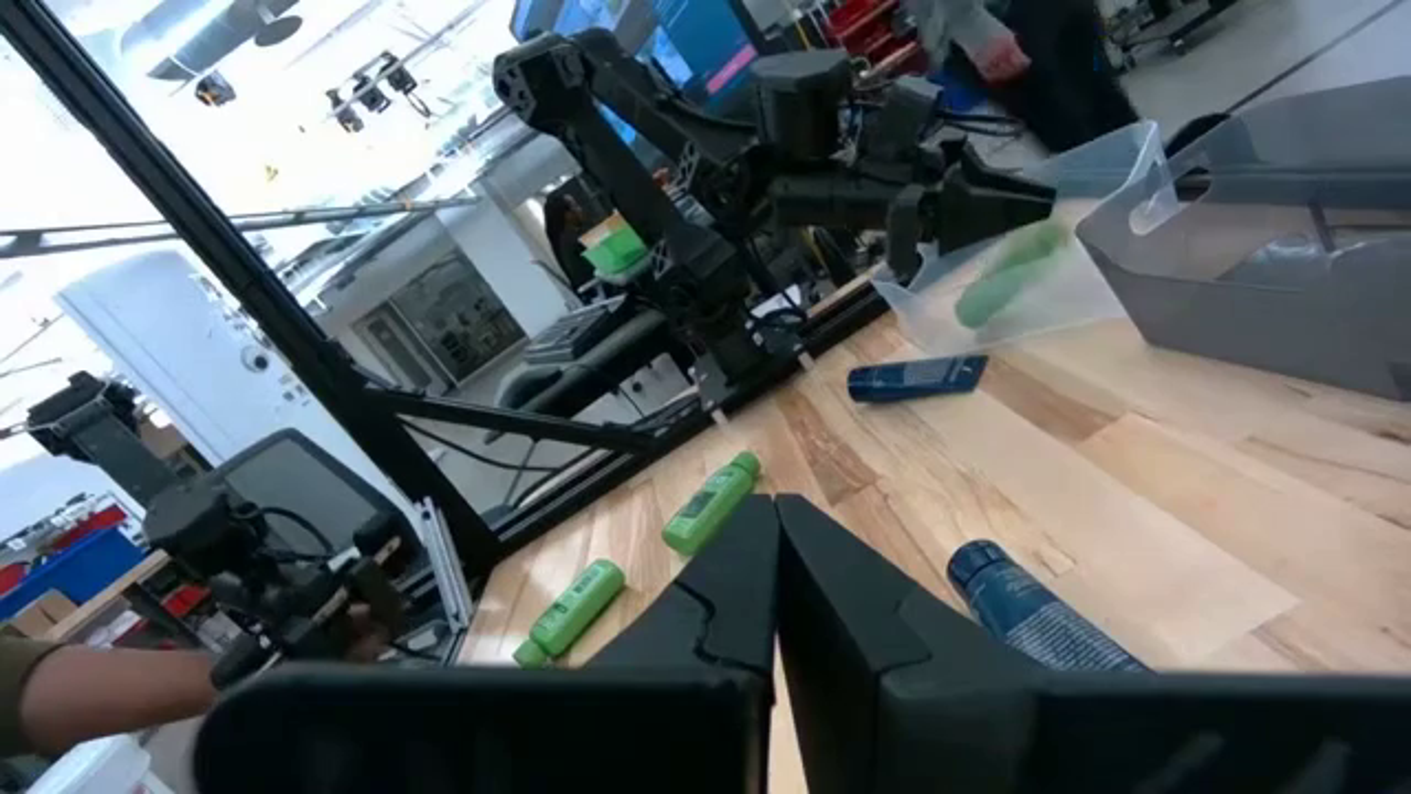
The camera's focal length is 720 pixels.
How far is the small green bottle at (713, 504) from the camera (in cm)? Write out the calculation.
Physical span ≈ 10.3 cm
Edge pixels: (673, 547), (758, 457)
Apparent span = √((758 − 673)² + (547 − 457)²) = 124 px
Distance from the camera = focal length × physical span / apparent span = 720 × 10.3 / 124 = 59.8 cm
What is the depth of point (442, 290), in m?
4.43
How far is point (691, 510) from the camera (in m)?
0.57
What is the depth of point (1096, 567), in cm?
31.6
